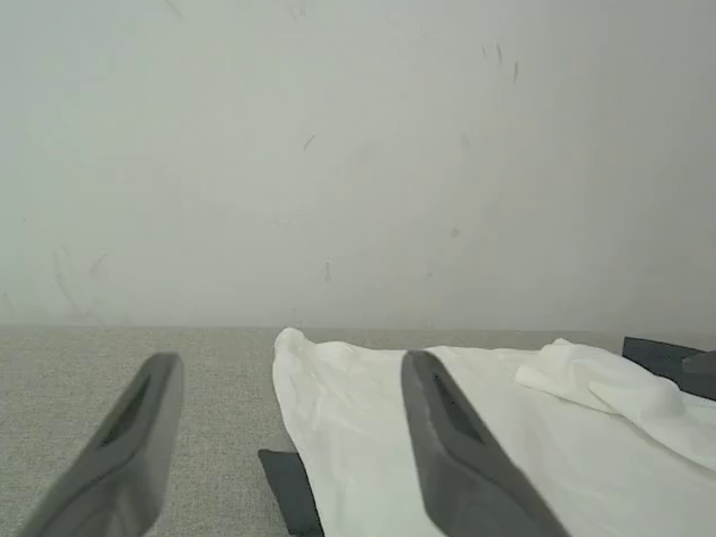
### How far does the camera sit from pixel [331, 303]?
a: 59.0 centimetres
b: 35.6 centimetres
a

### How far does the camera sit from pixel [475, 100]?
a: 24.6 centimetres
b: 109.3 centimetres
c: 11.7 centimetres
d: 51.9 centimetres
d

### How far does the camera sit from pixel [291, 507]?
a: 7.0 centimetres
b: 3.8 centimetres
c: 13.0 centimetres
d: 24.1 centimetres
d

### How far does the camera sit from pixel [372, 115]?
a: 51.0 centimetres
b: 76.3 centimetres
a

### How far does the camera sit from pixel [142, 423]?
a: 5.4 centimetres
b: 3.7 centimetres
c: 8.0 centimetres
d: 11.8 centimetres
c

